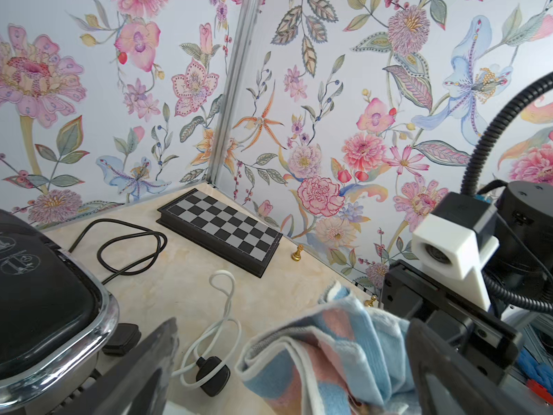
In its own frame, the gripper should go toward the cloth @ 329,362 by 0.02 m to the right and 0.05 m down.
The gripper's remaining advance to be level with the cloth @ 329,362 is 0.02 m.
